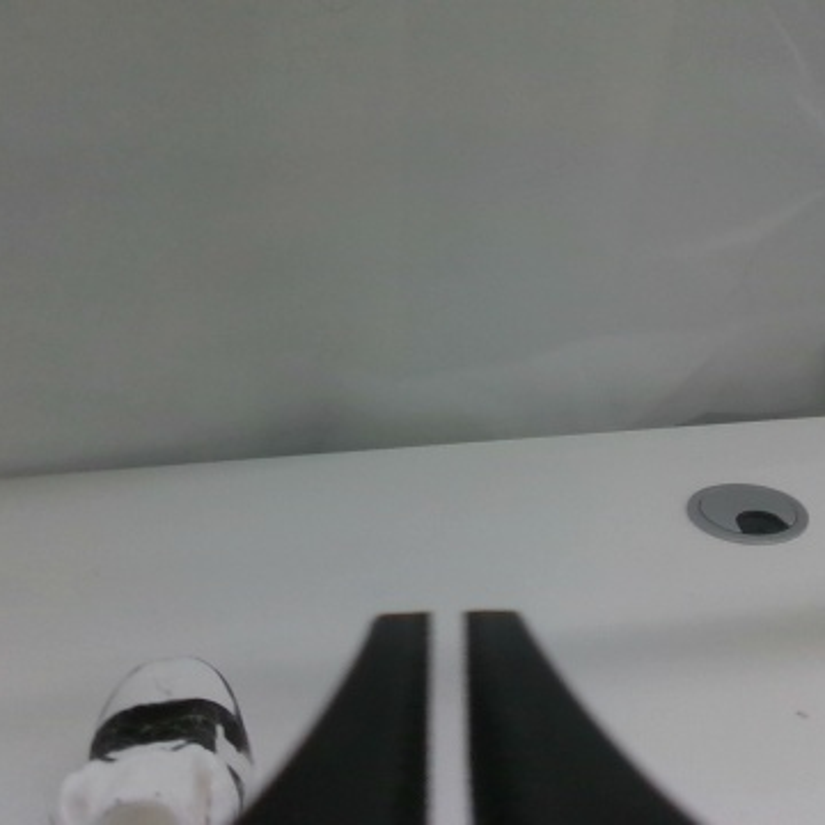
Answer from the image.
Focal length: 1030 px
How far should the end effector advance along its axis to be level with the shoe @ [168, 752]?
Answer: Roughly 5.0 in.
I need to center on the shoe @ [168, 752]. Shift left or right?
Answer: Left!
